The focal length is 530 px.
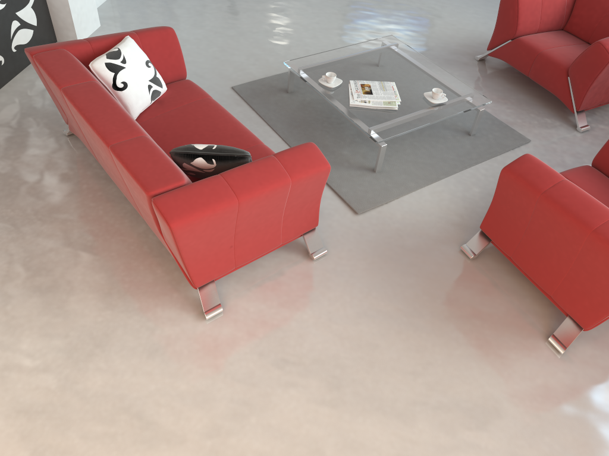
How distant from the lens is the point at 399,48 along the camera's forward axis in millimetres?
4364

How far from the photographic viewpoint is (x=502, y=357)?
8.85 ft

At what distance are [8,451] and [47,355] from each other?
1.49ft

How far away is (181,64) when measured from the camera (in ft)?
11.7

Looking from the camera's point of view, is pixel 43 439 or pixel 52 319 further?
pixel 52 319

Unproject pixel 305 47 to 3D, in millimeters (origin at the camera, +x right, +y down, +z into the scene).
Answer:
(8, -1674, 4877)

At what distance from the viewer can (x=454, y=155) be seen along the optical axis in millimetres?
3870

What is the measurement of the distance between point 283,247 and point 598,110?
318cm

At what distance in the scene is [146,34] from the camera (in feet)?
11.1

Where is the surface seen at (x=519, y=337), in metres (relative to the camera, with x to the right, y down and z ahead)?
(1.14, 0.58, 2.79)

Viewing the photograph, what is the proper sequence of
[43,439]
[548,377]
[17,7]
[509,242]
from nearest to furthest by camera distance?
[43,439], [548,377], [509,242], [17,7]

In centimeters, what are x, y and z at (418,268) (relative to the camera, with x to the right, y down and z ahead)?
(67, 23, 308)

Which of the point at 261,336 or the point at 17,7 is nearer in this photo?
the point at 261,336

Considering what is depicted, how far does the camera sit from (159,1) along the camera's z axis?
5.31 metres

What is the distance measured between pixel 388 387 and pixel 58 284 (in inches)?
70.6

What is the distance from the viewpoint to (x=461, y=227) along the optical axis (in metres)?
3.35

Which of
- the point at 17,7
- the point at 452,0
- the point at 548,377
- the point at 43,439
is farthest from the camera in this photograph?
the point at 452,0

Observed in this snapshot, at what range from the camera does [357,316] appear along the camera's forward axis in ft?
9.20

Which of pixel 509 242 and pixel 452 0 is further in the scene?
pixel 452 0

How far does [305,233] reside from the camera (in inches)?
119

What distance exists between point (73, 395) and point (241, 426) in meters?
0.78

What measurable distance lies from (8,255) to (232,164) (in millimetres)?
1405

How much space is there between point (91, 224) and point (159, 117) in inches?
30.4
